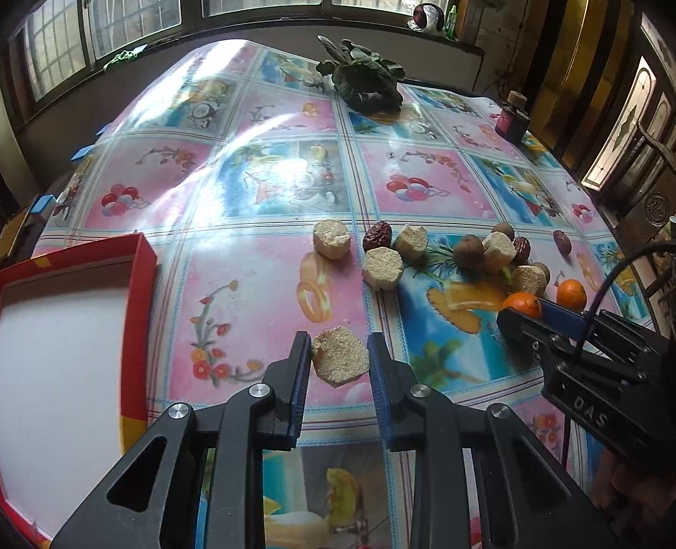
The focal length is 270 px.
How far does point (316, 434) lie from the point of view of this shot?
12.9 cm
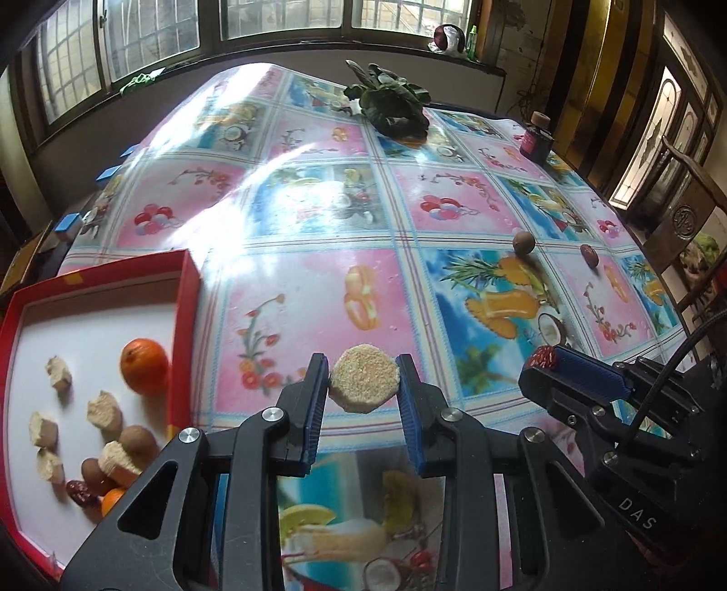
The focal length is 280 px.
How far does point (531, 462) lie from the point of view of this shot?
5.5 cm
